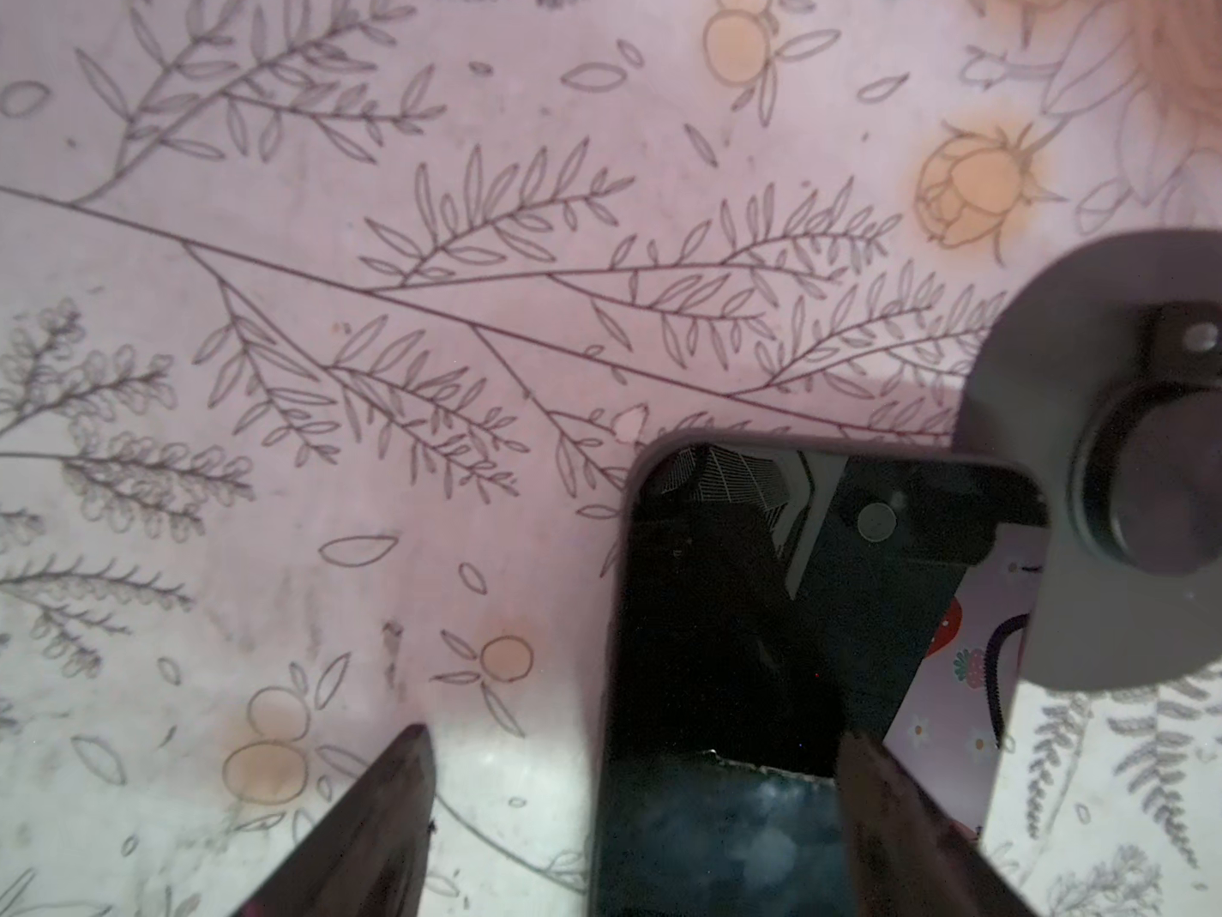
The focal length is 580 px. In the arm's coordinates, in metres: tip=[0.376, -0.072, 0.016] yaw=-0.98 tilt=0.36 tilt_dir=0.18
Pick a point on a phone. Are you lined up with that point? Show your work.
Phone: pixel (801, 561)
Going straight down, the gripper lands at: (632, 755)
Error right in the image ≈ 0.027 m
Error up in the image ≈ 0.031 m
Image right, in the arm's axes = (cos(yaw), sin(yaw)) = (cos(-0.98), sin(-0.98)) = (0.557, -0.830)
Image up, in the arm's axes = (-sin(yaw), cos(yaw)) = (0.830, 0.557)
Move = error right × image right + error up × image up = 0.027 × (0.557, -0.830) + 0.031 × (0.830, 0.557) = (0.041, -0.005) m
New position = tip + move = (0.376, -0.072) + (0.041, -0.005) = (0.417, -0.077) m
Distance to move = √(0.041² + (-0.005)²) = 0.041 m
Lined up (within 0.02 m)? 0.041 ≥ 0.02, so no
